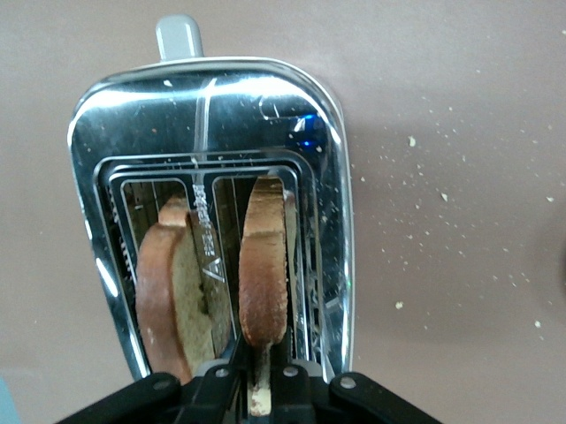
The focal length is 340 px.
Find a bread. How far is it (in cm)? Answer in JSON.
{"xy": [262, 271], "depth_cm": 13.4}
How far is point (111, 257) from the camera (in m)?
0.198
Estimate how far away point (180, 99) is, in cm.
15.9
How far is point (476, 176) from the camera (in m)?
0.331
